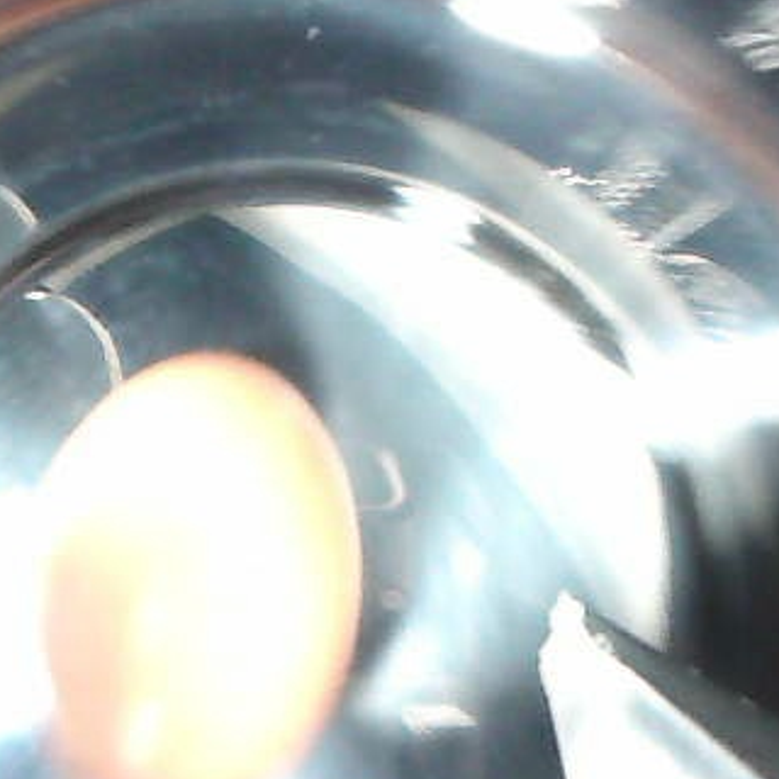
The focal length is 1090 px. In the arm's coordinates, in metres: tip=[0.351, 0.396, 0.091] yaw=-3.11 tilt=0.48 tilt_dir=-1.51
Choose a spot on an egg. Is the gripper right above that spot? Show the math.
Egg: pixel (200, 592)
Spot straight below the gripper: (264, 627)
Offset right in the image ~ -0.008 m
Offset up in the image ~ 0.005 m
Image right, in the arm's axes = (cos(yaw), sin(yaw)) = (cos(-3.11), sin(-3.11)) = (-1.000, -0.032)
Image up, in the arm's axes = (-sin(yaw), cos(yaw)) = (0.032, -1.000)
Move = offset right * image right + offset up * image up = -0.008 * (-1.000, -0.032) + 0.005 * (0.032, -1.000) = (0.008, -0.005) m
Goal = tip + move = (0.351, 0.396) + (0.008, -0.005) = (0.359, 0.391) m
Length of the move = sqrt(0.008**2 + (-0.005)**2) = 0.009 m
Lined up (within 0.02 m)? 0.009 < 0.02, so yes
